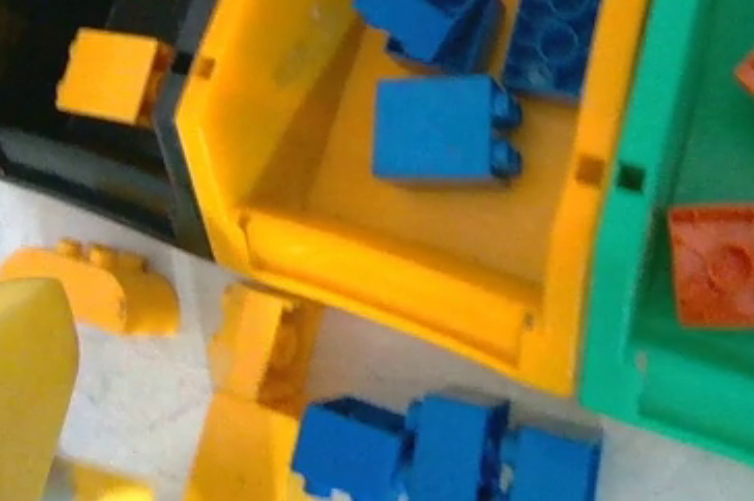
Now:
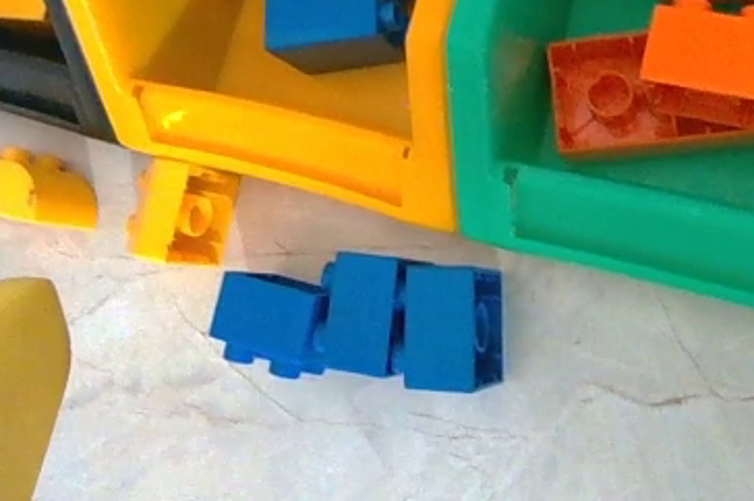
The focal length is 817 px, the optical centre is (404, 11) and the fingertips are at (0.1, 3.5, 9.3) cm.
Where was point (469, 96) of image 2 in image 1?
[613, 292]
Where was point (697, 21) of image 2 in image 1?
out of view
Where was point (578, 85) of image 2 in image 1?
[699, 253]
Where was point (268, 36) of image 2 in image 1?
[376, 161]
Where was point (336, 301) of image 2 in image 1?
[423, 445]
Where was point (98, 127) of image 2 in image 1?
[194, 245]
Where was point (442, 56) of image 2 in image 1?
[588, 251]
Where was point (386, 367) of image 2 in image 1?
out of view
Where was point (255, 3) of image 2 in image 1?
[359, 118]
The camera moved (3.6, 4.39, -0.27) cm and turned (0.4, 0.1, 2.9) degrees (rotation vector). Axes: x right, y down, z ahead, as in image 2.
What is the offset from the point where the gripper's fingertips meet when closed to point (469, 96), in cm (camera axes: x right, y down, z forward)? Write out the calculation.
Same point in image 1: (613, 292)
Lens distortion: small
Corrected for the turn = (613, 292) rotated by (-0.4, -0.1, -2.9) degrees = (626, 287)
Parallax in y = 287 − 96 = 191 px
Pixels from centre = 287 − 11 = 276 px
Depth = (focal length × move down − pixels from centre × move ahead) / parallax = (817 × 4.39 − 276 × (-0.27)) / 191 = (3586.63 − (-74.52)) / 191 = 3661.15 / 191 = 19.2 cm
Right of the camera = (x − centre x) × depth / focal length = (469 − 404) × 19.2 / 817 = 1.5 cm
Down from the camera = (y − centre y) × depth / focal length = (96 − 11) × 19.2 / 817 = 2.0 cm
From the fingertips = (right, down, depth) − fingertips = (1.5, 2.0, 19.2) − (0.1, 3.5, 9.3) = (1.4, -1.5, 9.9) cm
Would the fingertips close on that exact spot? no
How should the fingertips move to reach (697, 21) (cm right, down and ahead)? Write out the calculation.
Same point in image 1: out of view, so can't triangulate
Estimated depth ≈ 19.0 cm
Right of the camera = (x − centre x) × depth / focal length = (697 − 404) × 19.0 / 817 = 6.8 cm
Down from the camera = (y − centre y) × depth / focal length = (21 − 11) × 19.0 / 817 = 0.2 cm
From the fingertips = (right, down, depth) − fingertips = (6.8, 0.2, 19.0) − (0.1, 3.5, 9.3) = (6.7, -3.3, 9.7) cm
Would the fingertips close on that exact spot? no
